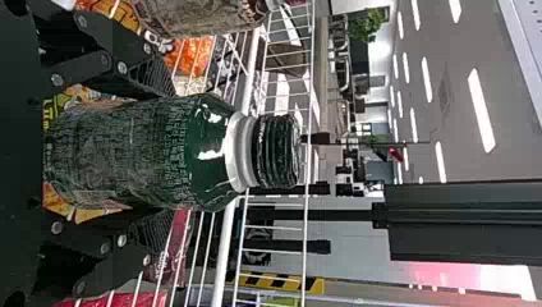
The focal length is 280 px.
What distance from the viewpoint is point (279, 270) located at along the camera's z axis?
1.935 meters

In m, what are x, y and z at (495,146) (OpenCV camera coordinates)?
(2.784, -0.074, 3.476)

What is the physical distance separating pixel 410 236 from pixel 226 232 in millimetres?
1049

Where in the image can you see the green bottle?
(207, 154)

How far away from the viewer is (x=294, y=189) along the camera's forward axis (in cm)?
159.1

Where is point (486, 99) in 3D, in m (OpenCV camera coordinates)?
(2.815, -0.709, 3.665)

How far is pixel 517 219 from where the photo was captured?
108.1 cm

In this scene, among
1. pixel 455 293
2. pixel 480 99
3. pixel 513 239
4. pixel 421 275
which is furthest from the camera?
pixel 480 99

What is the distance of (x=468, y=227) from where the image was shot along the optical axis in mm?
1105

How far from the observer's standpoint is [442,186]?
1204mm

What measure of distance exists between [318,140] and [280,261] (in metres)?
0.927

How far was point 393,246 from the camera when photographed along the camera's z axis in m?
1.177

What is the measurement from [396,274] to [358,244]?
0.279 meters

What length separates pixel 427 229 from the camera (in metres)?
1.124

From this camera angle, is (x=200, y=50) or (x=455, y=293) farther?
(x=455, y=293)

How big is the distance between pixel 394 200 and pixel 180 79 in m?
1.080

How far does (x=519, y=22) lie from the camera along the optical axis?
0.337 metres

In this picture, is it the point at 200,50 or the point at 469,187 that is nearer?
the point at 200,50
